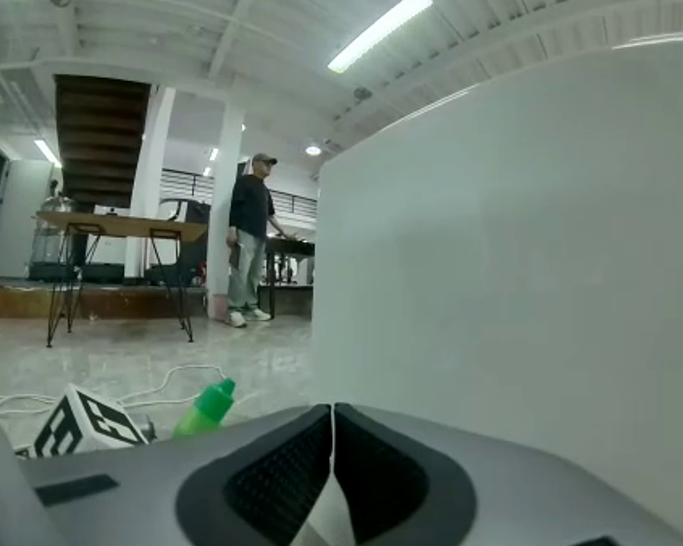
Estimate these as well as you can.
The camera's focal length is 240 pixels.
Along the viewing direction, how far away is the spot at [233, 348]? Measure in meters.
The depth is 1.38 meters.
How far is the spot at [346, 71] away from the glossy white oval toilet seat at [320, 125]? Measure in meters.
I don't see the glossy white oval toilet seat anywhere in the frame.
